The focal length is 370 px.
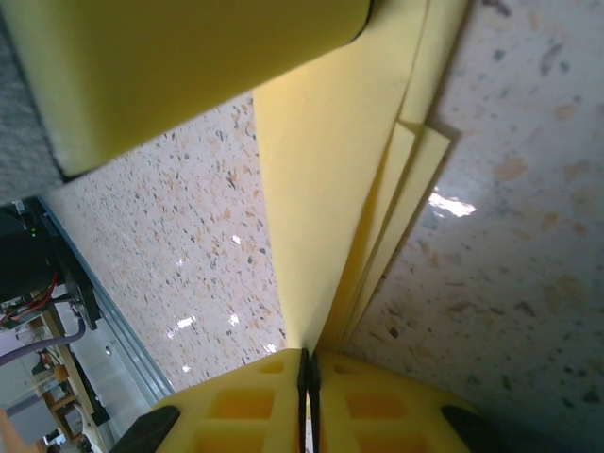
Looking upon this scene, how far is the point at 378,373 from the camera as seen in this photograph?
2.95 inches

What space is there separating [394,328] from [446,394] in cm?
1.4

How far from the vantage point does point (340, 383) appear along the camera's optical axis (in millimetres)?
71

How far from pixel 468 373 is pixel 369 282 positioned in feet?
0.074

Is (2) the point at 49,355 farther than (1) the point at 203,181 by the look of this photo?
Yes

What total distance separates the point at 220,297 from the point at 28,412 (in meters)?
2.387

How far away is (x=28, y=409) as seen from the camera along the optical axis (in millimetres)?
1861

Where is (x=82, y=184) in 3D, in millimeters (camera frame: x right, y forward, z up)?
(-134, 223, 28)

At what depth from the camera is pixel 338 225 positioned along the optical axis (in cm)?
7.1

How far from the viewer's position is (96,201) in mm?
211

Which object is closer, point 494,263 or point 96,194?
point 494,263

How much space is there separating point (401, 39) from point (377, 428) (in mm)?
58

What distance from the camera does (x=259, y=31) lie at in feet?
0.121

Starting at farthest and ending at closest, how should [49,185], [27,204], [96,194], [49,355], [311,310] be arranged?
[49,355] → [27,204] → [96,194] → [311,310] → [49,185]

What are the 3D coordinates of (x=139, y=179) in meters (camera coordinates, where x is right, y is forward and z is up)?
(-0.065, 0.146, 0.020)

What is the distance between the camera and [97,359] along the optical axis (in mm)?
499

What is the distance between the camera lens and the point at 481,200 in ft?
0.166
